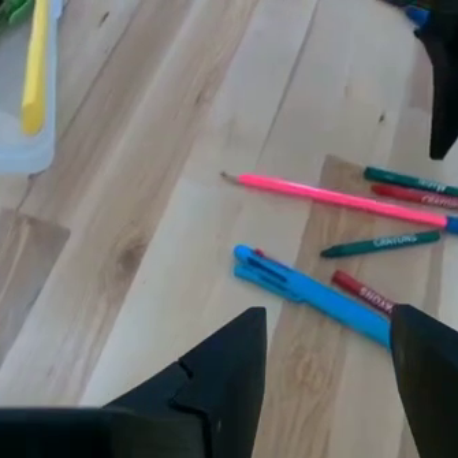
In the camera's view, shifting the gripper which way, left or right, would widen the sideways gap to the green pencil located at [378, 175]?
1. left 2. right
1
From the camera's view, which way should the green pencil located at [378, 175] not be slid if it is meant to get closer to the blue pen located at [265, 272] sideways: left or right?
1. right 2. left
1
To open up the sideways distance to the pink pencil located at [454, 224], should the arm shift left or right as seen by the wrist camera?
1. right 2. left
2
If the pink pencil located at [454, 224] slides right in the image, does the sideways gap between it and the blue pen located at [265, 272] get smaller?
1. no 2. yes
1
